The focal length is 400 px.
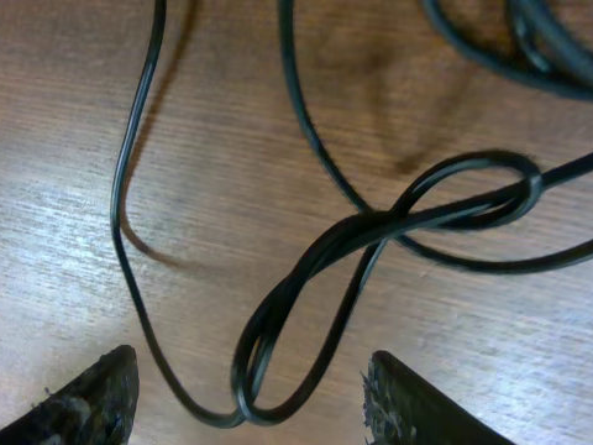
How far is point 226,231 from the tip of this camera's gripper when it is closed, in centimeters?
6.5

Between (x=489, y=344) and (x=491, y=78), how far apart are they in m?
0.087

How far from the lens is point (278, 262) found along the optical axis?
149 millimetres

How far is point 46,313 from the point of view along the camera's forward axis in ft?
0.620

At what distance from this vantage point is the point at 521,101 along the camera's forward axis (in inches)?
4.46

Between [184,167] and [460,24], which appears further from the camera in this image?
[184,167]

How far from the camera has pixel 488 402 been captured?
6.02 inches

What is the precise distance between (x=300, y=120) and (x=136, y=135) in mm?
62

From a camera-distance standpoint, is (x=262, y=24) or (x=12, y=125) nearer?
(x=262, y=24)

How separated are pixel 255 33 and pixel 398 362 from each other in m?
0.098

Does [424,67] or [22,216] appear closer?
[424,67]

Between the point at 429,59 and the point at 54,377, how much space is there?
23.3 centimetres

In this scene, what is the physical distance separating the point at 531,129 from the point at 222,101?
90mm

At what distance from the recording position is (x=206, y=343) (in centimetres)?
17.3

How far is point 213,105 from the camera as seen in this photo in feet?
0.429

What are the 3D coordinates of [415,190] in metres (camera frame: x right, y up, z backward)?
(0.035, 0.009, -0.124)

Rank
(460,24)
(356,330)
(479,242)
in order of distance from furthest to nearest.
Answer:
(356,330), (479,242), (460,24)

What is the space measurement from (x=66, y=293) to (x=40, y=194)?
0.163ft

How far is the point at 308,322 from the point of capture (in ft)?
0.513

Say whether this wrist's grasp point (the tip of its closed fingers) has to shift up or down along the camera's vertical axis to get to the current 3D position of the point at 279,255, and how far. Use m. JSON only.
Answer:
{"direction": "up", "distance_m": 0.023}

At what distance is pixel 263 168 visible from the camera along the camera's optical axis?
13.6cm

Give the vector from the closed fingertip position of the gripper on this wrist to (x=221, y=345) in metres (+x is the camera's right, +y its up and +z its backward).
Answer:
(-0.022, -0.018, -0.076)

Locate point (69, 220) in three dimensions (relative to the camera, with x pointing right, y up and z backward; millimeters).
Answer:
(-97, 1, -163)

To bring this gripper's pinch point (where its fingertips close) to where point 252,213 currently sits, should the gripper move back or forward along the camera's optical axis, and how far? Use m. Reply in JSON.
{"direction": "forward", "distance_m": 0.049}

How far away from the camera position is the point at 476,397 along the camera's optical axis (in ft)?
0.504

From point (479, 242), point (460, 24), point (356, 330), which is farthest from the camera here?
point (356, 330)

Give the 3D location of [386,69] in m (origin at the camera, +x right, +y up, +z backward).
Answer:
(0.025, 0.043, -0.117)
